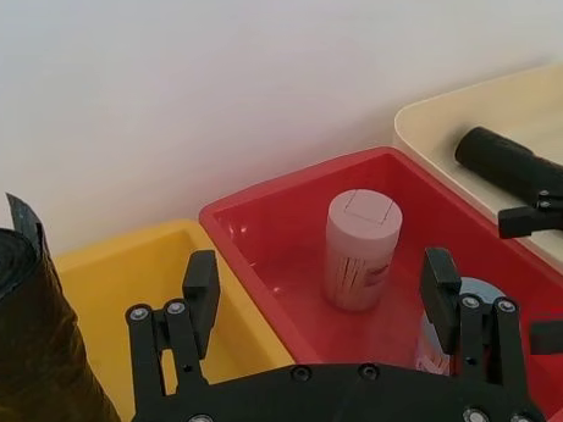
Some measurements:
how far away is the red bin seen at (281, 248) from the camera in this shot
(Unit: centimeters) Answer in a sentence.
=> The red bin seen at (281, 248) has a depth from the camera of 41.1 cm.
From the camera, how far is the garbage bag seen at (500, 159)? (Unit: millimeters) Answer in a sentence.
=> The garbage bag seen at (500, 159) is at a depth of 482 mm.
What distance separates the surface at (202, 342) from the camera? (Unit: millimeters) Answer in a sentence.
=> Relative to the camera, the surface at (202, 342) sits at a depth of 156 mm.
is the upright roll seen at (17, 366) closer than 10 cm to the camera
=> No
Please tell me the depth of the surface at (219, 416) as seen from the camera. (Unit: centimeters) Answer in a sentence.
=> The surface at (219, 416) lies at roughly 11.1 cm from the camera.
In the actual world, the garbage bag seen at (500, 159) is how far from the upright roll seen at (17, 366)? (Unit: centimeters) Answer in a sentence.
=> distance from the garbage bag seen at (500, 159) to the upright roll seen at (17, 366) is roughly 45.4 cm
